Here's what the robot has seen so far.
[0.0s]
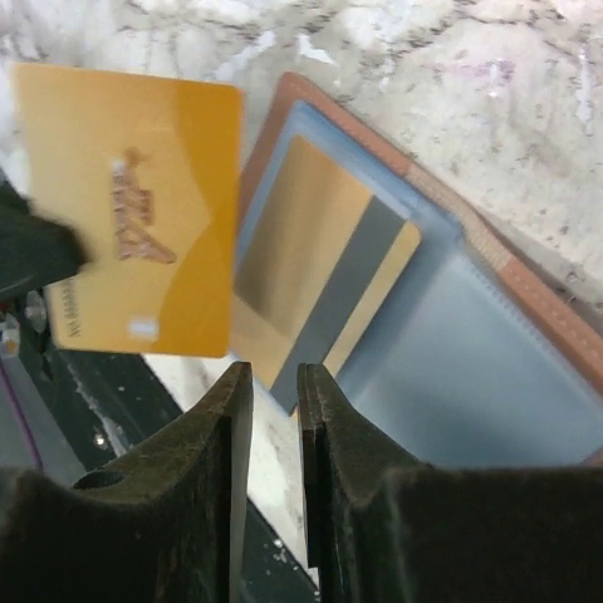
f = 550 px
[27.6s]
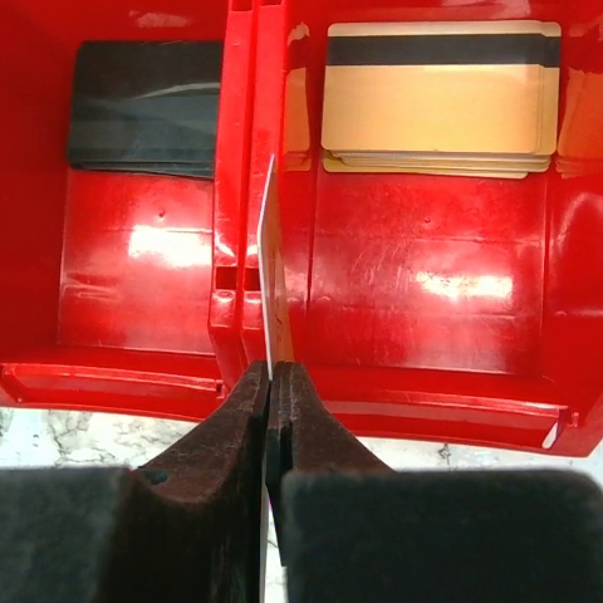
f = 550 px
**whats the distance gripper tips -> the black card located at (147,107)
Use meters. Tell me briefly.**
0.159 m away.

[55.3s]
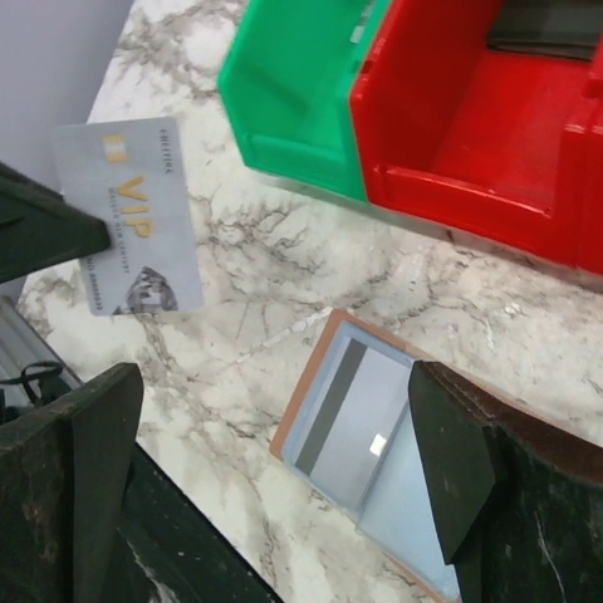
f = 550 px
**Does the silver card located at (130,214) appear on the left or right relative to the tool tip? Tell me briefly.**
Easy: left.

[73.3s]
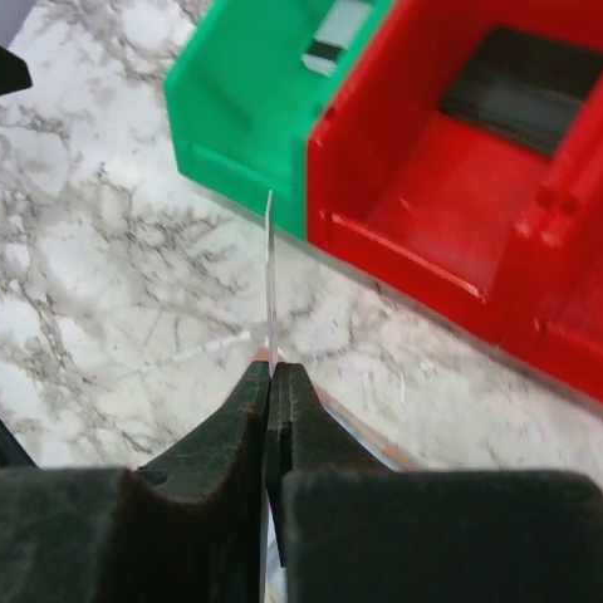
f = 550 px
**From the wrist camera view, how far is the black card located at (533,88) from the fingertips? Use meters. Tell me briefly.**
About 0.242 m from the black card located at (533,88).

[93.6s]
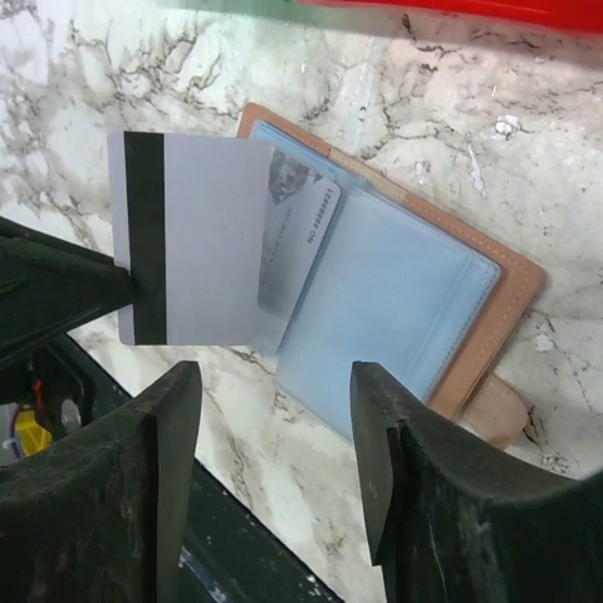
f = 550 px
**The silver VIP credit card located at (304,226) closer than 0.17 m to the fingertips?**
Yes.

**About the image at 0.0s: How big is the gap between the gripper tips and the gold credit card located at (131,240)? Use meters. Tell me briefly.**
0.054 m.

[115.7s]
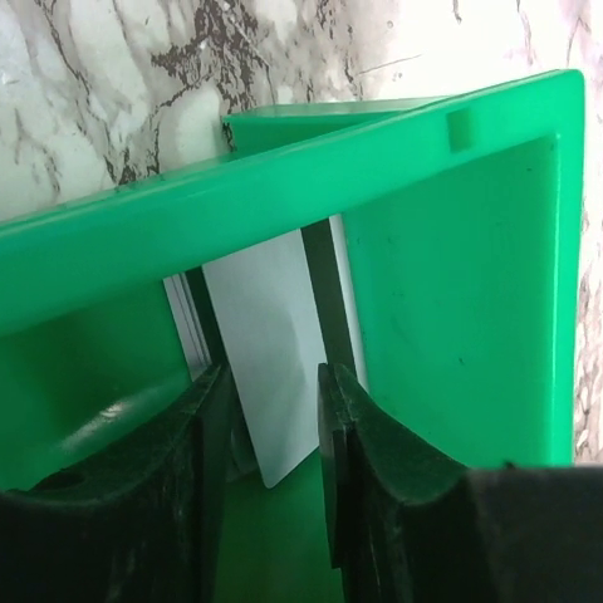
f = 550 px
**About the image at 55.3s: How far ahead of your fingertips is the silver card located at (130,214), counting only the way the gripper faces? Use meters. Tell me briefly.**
About 0.101 m.

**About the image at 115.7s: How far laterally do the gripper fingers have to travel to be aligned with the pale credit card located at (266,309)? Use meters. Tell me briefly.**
0.003 m to the left, more or less.

